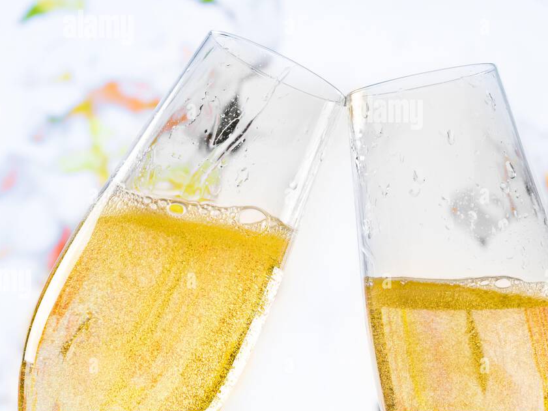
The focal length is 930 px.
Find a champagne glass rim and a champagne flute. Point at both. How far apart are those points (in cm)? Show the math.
Champagne glass rim: pixel (425, 79), depth ≈ 30.9 cm
Champagne flute: pixel (181, 241), depth ≈ 29.9 cm
Offset in the image plane ≈ 9.5 cm
Depth offset = 30.9 - 29.9 = 1.0 cm
Straight-line distance = sqrt(offset in the image plane^2 + depth offset^2) = sqrt(9.5^2 + 1.0^2) = 9.6 cm
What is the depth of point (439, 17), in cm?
38.3
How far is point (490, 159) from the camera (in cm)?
30.0
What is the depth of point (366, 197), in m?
0.310
